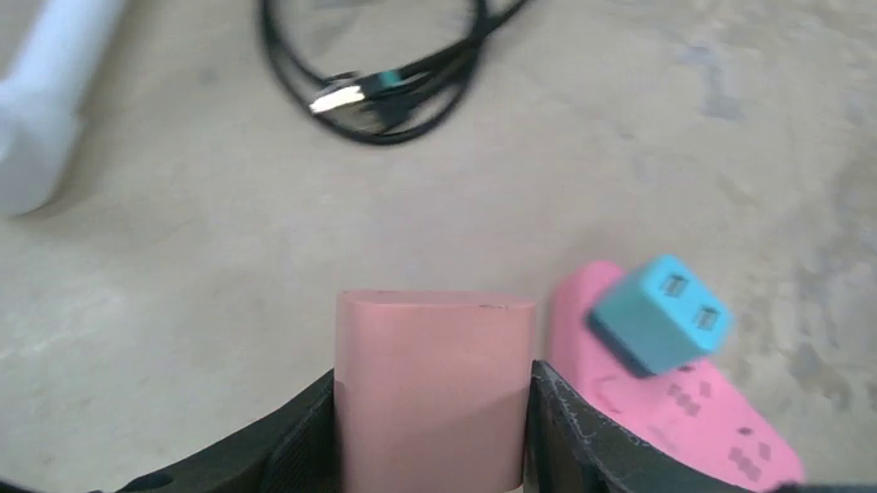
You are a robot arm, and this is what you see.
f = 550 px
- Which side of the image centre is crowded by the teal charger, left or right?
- Right.
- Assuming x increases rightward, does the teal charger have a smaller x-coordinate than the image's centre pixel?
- No.
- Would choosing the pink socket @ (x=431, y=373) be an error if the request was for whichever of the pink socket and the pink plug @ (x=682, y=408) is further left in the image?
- No.
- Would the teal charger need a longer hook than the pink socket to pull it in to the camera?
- Yes.
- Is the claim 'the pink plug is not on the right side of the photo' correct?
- No.
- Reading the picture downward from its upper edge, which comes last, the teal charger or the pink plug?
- The pink plug.
